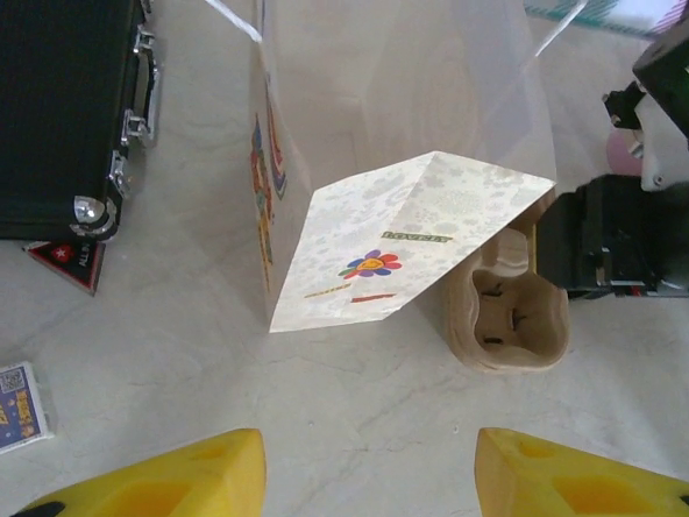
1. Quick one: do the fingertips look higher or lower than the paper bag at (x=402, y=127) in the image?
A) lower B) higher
A
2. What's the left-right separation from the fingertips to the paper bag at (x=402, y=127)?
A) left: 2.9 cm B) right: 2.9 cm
B
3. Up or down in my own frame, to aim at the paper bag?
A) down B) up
B
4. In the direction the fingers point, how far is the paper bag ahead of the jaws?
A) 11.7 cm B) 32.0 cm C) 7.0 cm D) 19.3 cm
B
